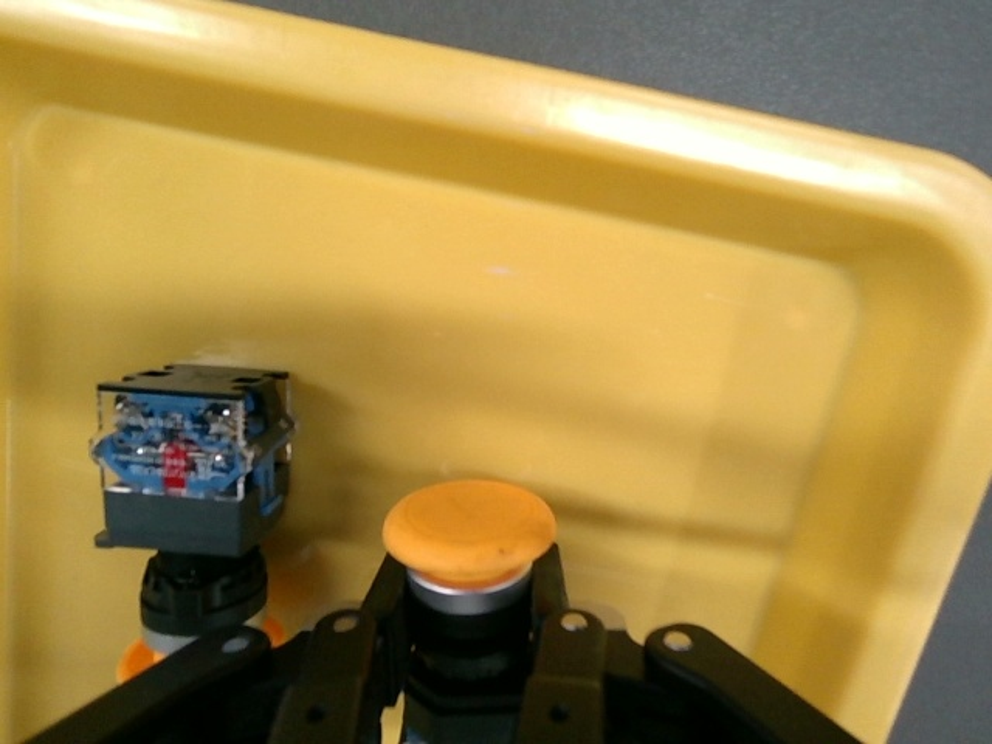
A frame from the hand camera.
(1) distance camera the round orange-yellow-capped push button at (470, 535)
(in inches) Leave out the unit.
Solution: 5.0
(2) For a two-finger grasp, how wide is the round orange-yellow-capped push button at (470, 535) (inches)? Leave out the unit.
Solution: 1.5
